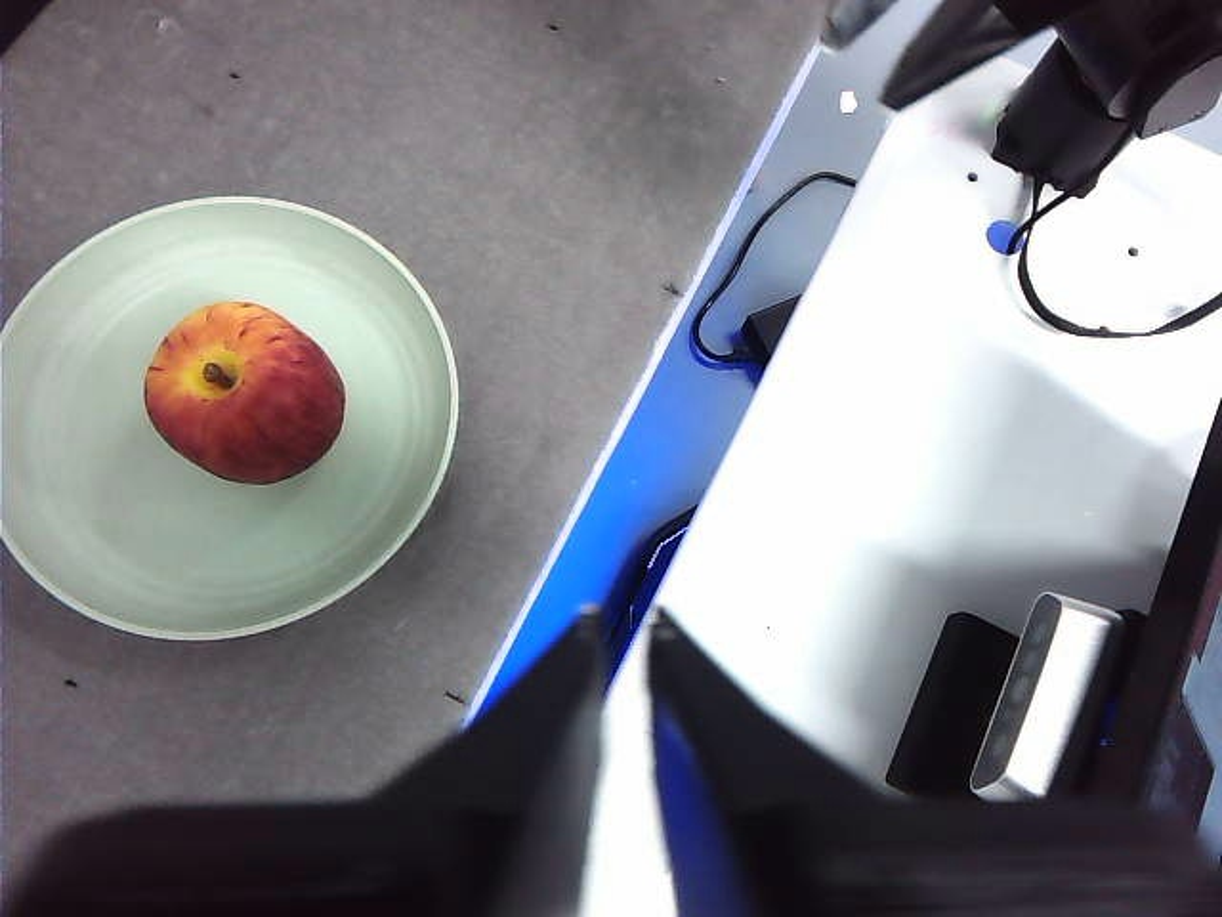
in the picture, is the apple down or up relative to the plate @ (159,549)? up
From what you can see, is the apple too wide to fit between fingers opened to 5 centimeters? (Y/N) Y
